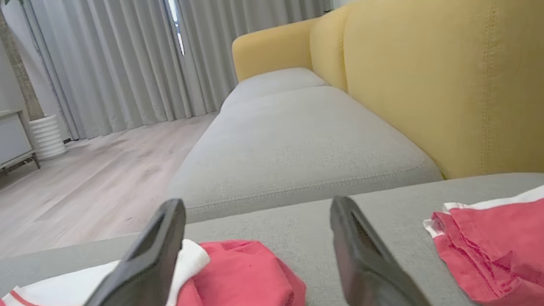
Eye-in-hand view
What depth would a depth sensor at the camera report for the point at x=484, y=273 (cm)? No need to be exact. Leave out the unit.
28
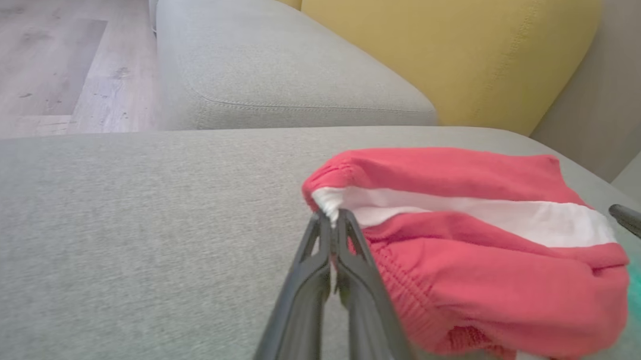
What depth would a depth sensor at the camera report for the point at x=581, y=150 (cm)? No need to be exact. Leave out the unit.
72
